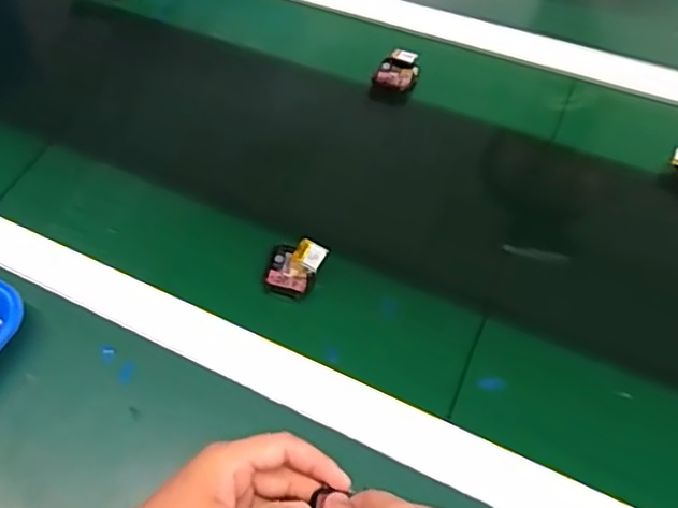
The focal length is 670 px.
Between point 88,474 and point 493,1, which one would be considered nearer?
point 88,474

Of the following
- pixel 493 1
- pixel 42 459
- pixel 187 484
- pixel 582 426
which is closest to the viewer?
pixel 187 484

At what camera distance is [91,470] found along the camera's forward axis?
0.43m

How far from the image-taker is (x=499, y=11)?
84.3 centimetres

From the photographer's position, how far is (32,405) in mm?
441

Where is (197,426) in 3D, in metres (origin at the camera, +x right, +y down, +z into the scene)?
(-0.101, 0.123, 0.463)

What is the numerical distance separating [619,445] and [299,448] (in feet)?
0.98

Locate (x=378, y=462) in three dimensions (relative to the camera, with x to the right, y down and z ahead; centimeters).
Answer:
(2.4, 14.0, 46.3)

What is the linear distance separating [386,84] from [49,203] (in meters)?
0.33

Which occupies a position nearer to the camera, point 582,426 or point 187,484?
point 187,484

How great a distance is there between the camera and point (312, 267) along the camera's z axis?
0.53m

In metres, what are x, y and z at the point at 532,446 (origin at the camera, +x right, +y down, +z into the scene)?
(0.150, 0.157, 0.590)

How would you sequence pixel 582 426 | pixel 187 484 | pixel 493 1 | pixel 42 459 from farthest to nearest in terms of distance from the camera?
1. pixel 493 1
2. pixel 582 426
3. pixel 42 459
4. pixel 187 484

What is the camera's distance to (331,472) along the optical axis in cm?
39.7

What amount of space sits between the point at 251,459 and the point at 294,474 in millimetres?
29

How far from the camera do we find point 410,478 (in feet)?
1.50

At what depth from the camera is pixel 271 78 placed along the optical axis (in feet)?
2.19

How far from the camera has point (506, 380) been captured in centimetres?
60.5

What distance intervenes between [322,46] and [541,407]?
1.281ft

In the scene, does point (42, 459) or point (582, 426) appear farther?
point (582, 426)

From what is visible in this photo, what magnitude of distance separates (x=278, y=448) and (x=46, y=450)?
0.556ft

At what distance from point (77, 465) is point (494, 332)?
0.36 meters

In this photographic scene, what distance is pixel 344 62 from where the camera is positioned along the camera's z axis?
683 millimetres
